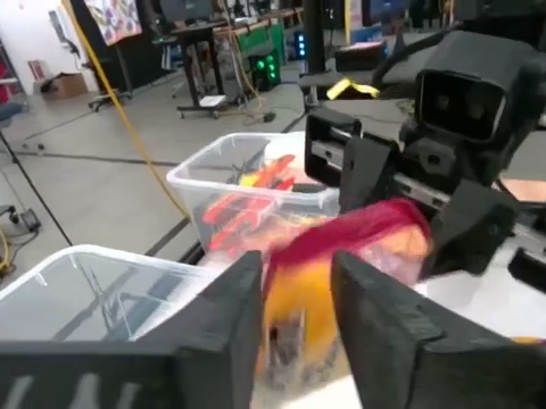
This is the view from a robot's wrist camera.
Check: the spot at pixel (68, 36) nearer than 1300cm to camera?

Yes.

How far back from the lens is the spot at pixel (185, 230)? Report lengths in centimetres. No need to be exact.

224cm from the camera.

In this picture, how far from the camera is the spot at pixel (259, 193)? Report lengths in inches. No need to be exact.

I'd say 17in.

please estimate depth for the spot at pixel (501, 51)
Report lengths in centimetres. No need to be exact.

19cm or so.

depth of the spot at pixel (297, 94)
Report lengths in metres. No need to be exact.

Looks like 4.36m.

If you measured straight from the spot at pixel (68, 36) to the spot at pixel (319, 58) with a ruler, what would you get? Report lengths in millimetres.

roughly 5933mm

